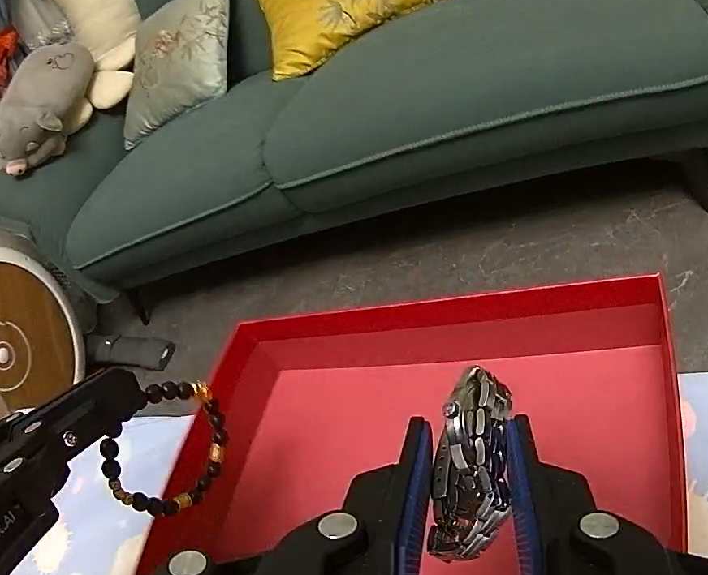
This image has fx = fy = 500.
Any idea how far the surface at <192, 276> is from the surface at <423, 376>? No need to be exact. Looks like 130 cm.
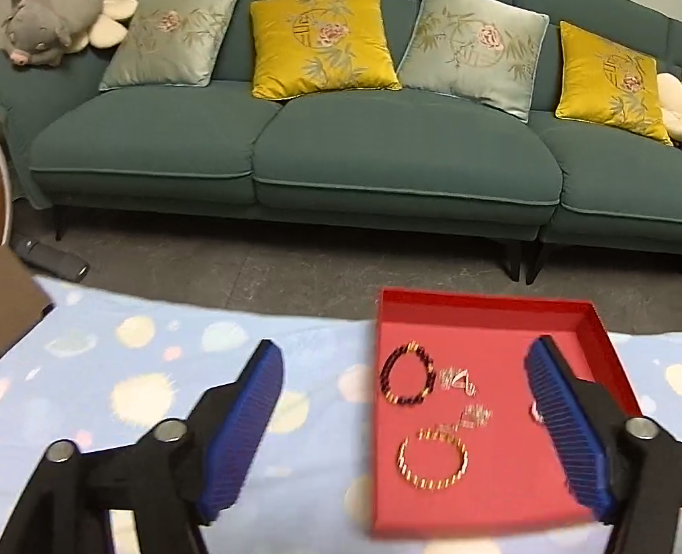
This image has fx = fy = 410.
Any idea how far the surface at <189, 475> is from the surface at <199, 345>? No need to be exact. Looks like 35 cm.
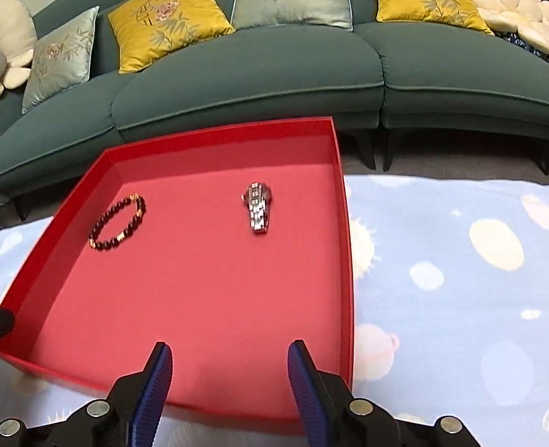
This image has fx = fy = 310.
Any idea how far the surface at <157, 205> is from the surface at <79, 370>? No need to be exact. Looks like 17 cm.
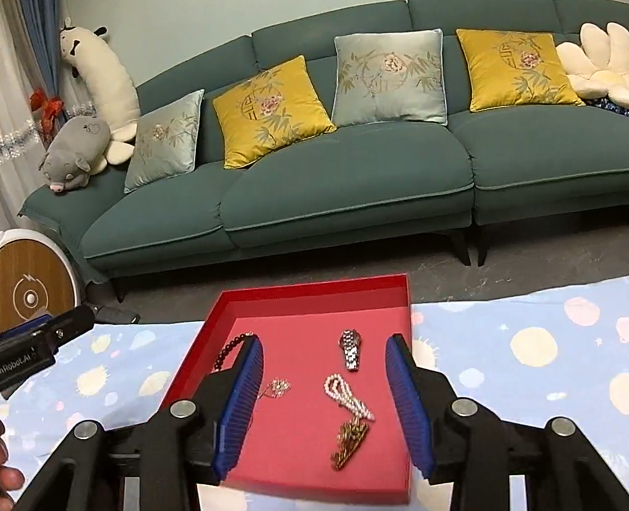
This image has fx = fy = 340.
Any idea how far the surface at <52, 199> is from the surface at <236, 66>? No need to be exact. Looks like 100 cm.
